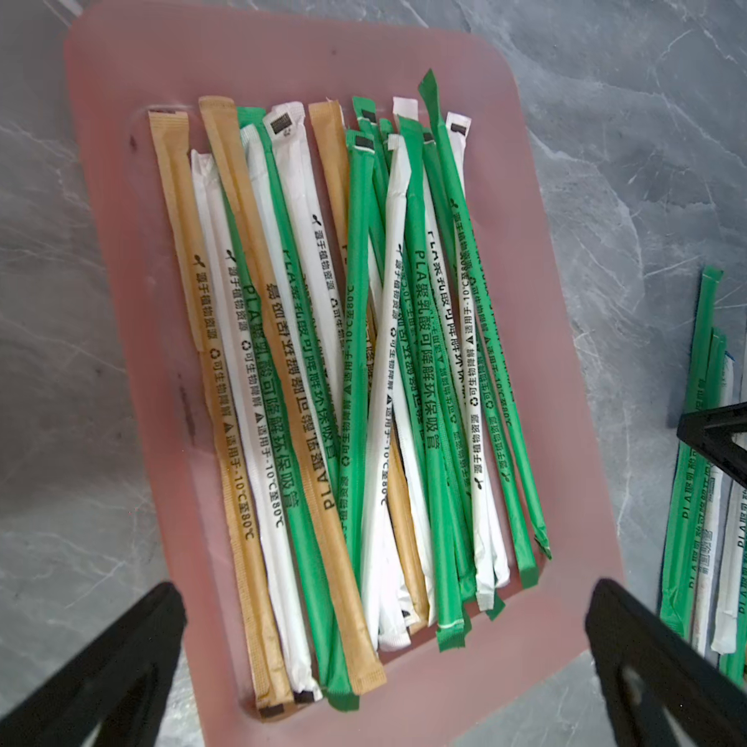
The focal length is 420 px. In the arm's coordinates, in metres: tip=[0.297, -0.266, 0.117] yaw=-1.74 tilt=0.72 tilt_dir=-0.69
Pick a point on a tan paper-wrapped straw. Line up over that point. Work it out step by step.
Tan paper-wrapped straw: at (167, 122)
Spot straight below the gripper: (311, 527)
Offset right in the picture ~ -0.061 m
Offset up in the picture ~ 0.157 m
Picture right, in the arm's axes = (cos(yaw), sin(yaw)) = (cos(-1.74), sin(-1.74)) = (-0.168, -0.986)
Picture up, in the arm's axes = (-sin(yaw), cos(yaw)) = (0.986, -0.168)
Move = offset right * picture right + offset up * picture up = -0.061 * (-0.168, -0.986) + 0.157 * (0.986, -0.168) = (0.165, 0.034) m
New position = tip + move = (0.297, -0.266) + (0.165, 0.034) = (0.462, -0.232) m
Length of the move = sqrt(0.165**2 + 0.034**2) = 0.168 m
Lined up already (within 0.02 m)? 0.168 >= 0.02, so no
